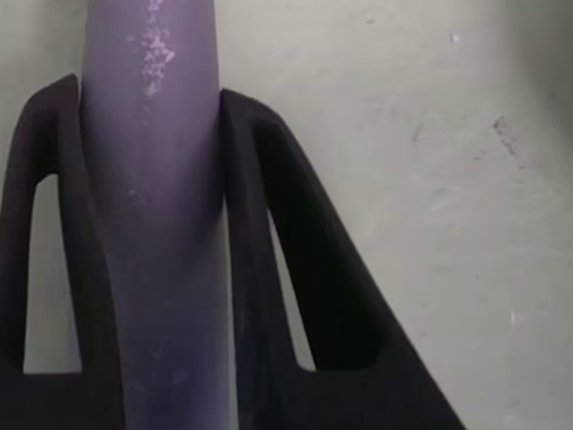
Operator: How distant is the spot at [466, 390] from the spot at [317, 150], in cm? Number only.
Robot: 4.6
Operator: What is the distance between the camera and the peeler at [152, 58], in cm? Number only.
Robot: 11.4
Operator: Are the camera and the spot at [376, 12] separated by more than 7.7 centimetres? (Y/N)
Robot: Y
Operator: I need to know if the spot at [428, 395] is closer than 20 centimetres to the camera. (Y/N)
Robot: Y
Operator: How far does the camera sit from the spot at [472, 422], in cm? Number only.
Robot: 15.3
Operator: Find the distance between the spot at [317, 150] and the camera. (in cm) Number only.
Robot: 14.4
